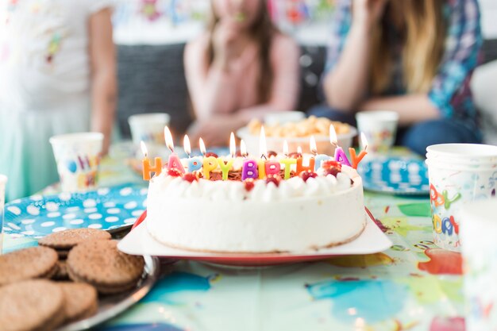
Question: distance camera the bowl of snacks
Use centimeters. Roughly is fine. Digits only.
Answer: 111

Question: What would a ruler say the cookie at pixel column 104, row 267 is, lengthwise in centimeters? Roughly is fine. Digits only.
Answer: 7

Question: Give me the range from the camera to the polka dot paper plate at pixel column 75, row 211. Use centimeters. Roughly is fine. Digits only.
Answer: 95

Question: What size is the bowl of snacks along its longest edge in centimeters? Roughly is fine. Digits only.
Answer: 18

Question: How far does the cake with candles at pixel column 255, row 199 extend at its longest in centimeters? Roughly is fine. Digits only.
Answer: 22

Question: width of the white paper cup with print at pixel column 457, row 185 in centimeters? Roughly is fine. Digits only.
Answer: 7

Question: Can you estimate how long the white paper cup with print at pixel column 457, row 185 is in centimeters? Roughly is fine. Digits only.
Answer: 11

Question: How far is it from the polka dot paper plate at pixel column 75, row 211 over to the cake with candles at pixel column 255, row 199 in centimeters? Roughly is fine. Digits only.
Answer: 32

